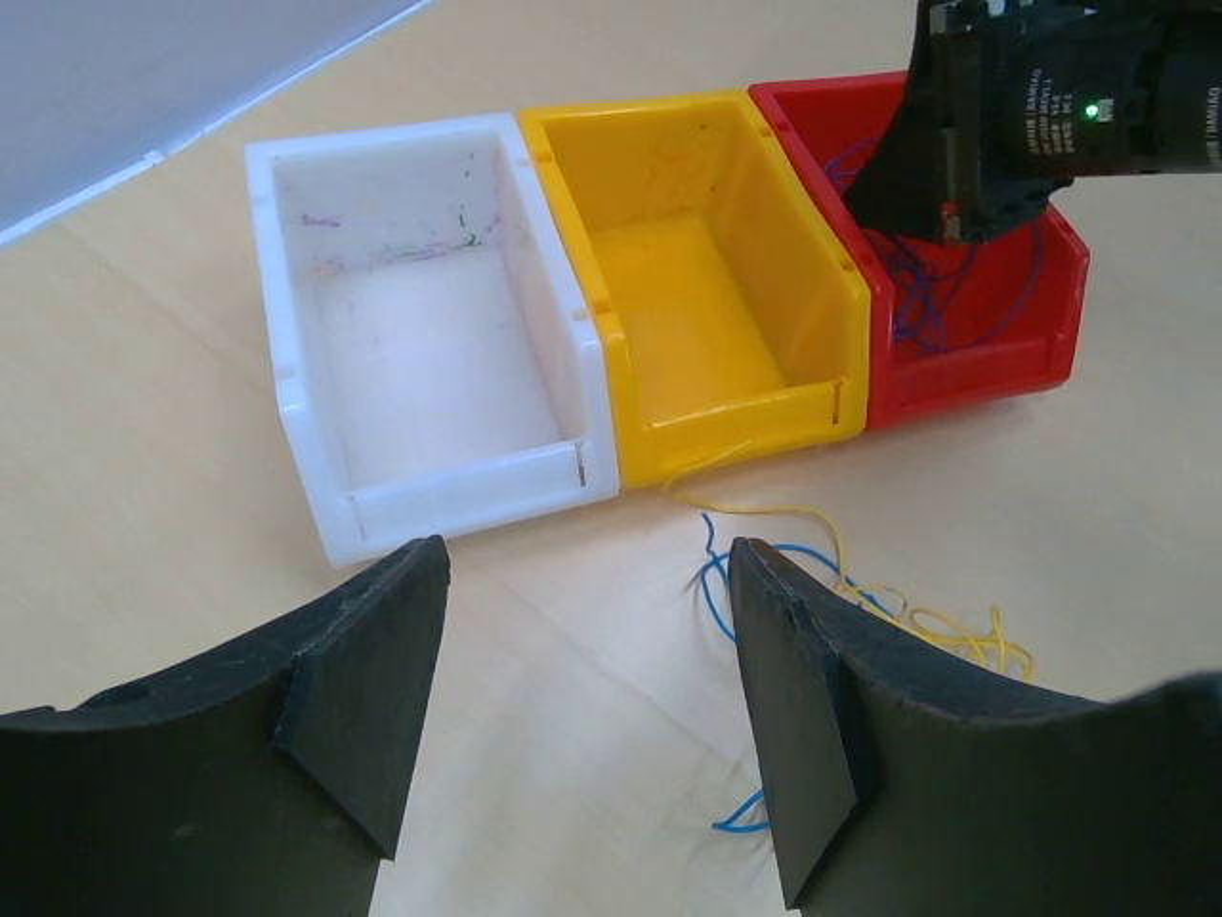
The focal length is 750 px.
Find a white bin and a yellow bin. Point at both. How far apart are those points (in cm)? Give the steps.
White bin: pixel (308, 365), depth ≈ 28.8 cm
Yellow bin: pixel (764, 213), depth ≈ 36.7 cm
Difference in the image plane ≈ 21.1 cm
Depth difference = 36.7 - 28.8 = 7.9 cm
Distance = sqrt(difference in the image plane^2 + depth difference^2) = sqrt(21.1^2 + 7.9^2) = 22.5 cm
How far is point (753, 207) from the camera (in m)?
0.376
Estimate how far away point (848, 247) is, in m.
0.329
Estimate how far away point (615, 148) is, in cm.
37.3
